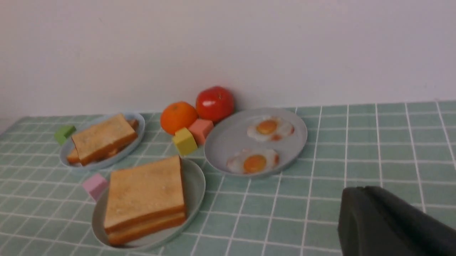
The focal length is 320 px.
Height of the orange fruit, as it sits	6.4 cm
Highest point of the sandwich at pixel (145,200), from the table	5.1 cm
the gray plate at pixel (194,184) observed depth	53.7 cm
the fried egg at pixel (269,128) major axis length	8.9 cm
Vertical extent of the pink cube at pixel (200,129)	3.9 cm
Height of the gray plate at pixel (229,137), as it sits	1.7 cm
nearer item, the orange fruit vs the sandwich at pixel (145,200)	The sandwich
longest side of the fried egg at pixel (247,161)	9.1 cm
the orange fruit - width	7.4 cm
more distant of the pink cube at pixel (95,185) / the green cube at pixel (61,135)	The green cube
